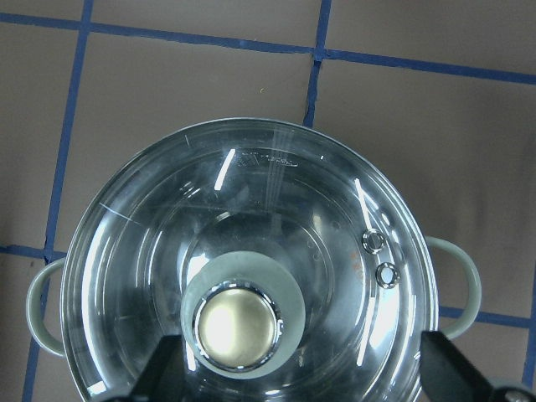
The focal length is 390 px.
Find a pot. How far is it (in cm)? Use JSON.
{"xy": [248, 238], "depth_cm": 34.0}
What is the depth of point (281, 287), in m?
0.214
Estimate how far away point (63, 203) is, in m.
0.396
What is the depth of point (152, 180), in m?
0.268
